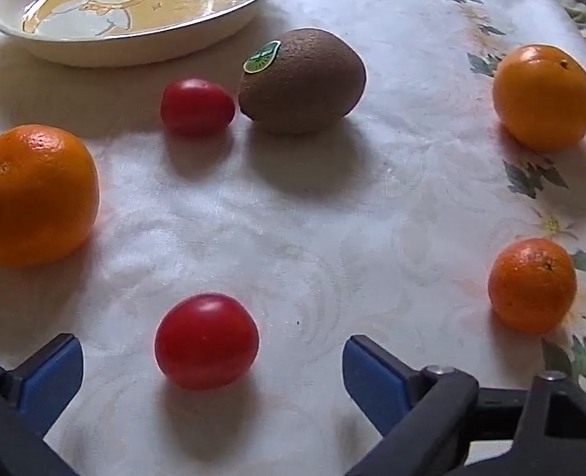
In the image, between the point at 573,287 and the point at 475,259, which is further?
the point at 475,259

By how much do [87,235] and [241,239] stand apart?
0.195 feet

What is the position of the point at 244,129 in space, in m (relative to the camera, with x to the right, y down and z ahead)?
(-0.022, -0.051, 0.239)

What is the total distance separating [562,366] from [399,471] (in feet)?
0.462

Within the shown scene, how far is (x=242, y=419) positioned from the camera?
15.6 cm

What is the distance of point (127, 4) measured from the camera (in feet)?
0.995

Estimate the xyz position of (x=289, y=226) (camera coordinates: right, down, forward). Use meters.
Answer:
(-0.001, -0.004, 0.205)

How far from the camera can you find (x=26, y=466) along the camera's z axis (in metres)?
0.058

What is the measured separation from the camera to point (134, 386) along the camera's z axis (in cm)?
15.9

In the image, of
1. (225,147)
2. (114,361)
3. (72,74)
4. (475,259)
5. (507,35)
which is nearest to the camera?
(114,361)

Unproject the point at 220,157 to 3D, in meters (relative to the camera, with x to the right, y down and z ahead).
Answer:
(-0.032, -0.036, 0.227)

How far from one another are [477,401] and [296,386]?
0.085 metres

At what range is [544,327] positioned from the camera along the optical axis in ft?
0.559

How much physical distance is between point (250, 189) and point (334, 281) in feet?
0.181

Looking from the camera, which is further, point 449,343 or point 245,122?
point 245,122

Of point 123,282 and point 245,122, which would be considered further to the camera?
point 245,122

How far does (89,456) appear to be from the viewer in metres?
0.142

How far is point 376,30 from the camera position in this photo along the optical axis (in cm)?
30.6

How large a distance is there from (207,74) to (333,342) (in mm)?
162

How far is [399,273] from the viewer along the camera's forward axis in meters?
0.195

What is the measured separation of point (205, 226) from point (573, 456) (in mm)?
164

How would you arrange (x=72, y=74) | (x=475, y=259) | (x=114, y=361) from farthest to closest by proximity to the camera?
(x=72, y=74)
(x=475, y=259)
(x=114, y=361)

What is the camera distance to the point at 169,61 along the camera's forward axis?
0.882 feet
